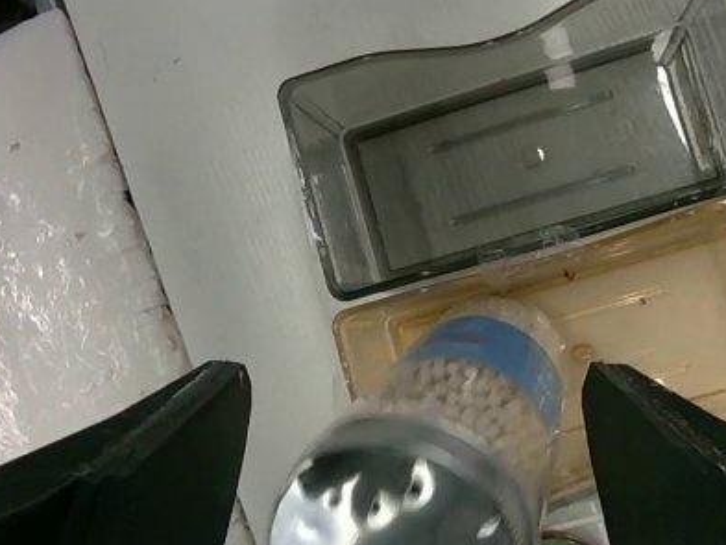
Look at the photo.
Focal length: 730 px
**Does the surface at (710,109) appear deeper in the image than the surface at (141,113)? Yes or no?**
no

**Does the surface at (178,209) appear deeper in the image than the surface at (710,152)? Yes or no?**
yes

**Please estimate how far the surface at (141,113) lies from the surface at (178,209). [mm]**
48 mm

**Using depth, how far is the surface at (710,109) from the surface at (717,244)? [mm]**
53 mm

**From where this photo was taken, how far away is the surface at (357,135)? [mm]**
308 mm

